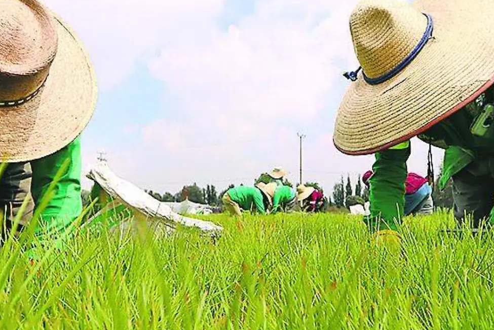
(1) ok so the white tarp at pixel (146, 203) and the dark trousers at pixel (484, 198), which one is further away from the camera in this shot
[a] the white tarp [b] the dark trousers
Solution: a
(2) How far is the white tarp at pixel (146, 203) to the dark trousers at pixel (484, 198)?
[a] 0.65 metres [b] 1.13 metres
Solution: b
